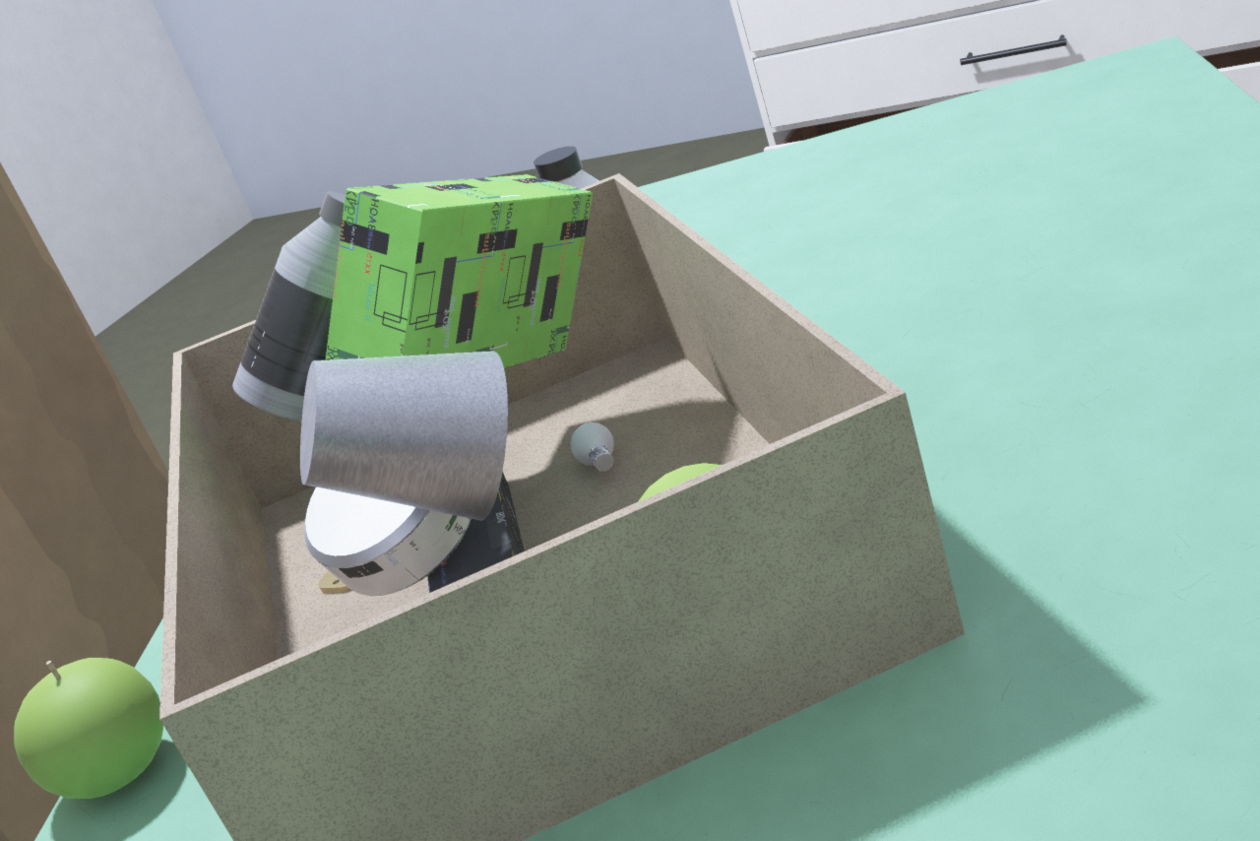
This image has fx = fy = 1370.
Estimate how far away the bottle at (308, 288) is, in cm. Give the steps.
Physical span ≈ 12.8 cm
Endpoints: (265, 409), (343, 194)
Span in pixels = √((343 - 265)² + (409 - 194)²) = 229 px
Distance = focal length × physical span / span in pixels = 1370 × 12.8 / 229 = 76.6 cm
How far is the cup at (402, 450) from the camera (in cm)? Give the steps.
Physical span ≈ 6.6 cm
Endpoints: (399, 504), (409, 355)
Span in pixels = √((409 - 399)² + (504 - 355)²) = 149 px
Distance = focal length × physical span / span in pixels = 1370 × 6.6 / 149 = 60.7 cm
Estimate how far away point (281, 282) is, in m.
0.760
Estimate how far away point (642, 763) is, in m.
0.558
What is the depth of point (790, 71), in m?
2.336
